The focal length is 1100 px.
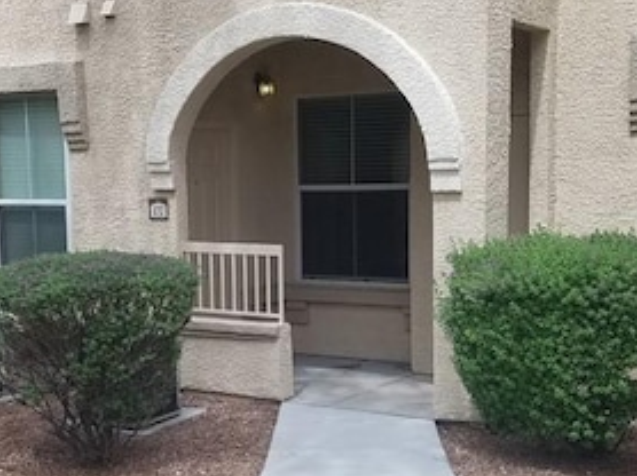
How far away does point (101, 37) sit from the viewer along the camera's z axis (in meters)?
9.69

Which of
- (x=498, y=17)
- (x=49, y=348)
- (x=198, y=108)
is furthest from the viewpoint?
(x=198, y=108)

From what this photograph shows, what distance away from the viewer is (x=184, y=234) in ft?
31.0

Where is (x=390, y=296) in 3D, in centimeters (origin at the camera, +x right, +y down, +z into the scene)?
(68, 56, 1046)

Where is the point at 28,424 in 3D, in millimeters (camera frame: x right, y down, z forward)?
(-2142, 1380, 7994)

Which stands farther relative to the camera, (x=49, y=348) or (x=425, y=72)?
(x=425, y=72)

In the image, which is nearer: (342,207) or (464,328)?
(464,328)

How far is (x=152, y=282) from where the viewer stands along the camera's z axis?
6.65 metres

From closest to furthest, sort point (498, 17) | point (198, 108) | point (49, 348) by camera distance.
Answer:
point (49, 348)
point (498, 17)
point (198, 108)

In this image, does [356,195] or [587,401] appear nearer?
[587,401]

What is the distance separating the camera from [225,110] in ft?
35.0

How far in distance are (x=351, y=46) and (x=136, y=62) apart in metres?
2.20

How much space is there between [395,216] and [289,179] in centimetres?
118

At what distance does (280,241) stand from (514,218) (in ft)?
8.42

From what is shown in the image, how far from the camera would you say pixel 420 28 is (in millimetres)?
8013

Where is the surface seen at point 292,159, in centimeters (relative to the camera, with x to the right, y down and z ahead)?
(-26, -78, 1087)

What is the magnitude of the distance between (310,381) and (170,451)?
96.2 inches

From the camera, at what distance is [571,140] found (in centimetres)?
866

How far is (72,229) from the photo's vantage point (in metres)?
10.1

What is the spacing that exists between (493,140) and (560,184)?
1.11 meters

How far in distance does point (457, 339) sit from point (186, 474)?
1947 millimetres

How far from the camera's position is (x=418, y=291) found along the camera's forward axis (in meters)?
9.83

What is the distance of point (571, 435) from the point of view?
22.1ft
